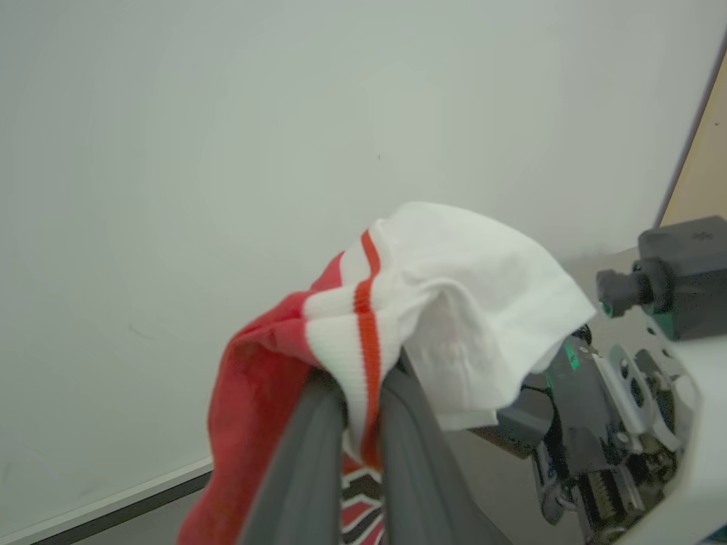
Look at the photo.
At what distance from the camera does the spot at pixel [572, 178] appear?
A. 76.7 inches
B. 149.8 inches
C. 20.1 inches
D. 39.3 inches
D.

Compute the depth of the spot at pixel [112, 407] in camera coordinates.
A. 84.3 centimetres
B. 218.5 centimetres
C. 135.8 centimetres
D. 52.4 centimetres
D.

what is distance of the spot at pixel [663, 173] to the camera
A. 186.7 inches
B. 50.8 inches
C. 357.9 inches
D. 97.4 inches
B.

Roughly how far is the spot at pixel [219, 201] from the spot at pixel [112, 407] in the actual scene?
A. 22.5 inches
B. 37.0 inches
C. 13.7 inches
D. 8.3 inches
C.

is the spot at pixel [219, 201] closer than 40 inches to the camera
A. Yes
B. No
A.

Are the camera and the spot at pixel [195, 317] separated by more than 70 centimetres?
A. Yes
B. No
B.

